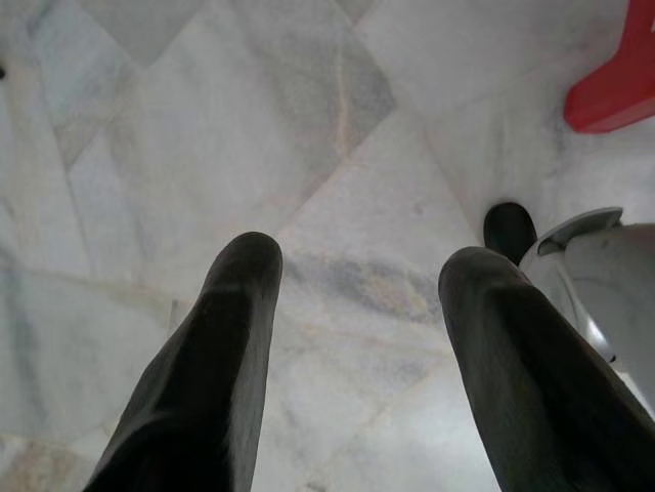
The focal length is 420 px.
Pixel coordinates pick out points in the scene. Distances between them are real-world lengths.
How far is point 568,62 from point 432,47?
189mm

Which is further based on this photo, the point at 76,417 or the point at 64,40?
the point at 76,417

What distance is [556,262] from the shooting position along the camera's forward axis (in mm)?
308

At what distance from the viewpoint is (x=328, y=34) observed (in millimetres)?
621

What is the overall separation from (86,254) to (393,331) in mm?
542

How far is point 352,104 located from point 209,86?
0.229 m

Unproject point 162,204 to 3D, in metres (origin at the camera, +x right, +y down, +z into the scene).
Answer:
(-0.277, -0.068, 0.691)

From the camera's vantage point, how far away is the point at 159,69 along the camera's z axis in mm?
665

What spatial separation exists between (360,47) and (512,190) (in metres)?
0.307

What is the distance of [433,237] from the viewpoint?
0.635m

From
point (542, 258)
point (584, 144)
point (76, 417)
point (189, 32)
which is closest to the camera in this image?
point (542, 258)

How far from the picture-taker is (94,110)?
2.264 ft

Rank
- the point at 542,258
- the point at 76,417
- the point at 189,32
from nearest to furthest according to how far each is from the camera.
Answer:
the point at 542,258
the point at 189,32
the point at 76,417

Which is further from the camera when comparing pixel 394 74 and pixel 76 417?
pixel 76 417

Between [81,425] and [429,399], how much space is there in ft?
2.086

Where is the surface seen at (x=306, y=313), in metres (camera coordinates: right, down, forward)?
(-0.037, 0.109, 0.675)

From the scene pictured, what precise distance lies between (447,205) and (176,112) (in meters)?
0.452

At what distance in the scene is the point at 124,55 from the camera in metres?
0.671

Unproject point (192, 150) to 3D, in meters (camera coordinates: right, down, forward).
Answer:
(-0.220, -0.153, 0.672)

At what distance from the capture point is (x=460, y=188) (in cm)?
62.0

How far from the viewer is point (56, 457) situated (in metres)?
0.787

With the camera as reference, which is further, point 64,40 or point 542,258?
point 64,40

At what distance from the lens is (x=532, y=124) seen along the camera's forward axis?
23.41 inches
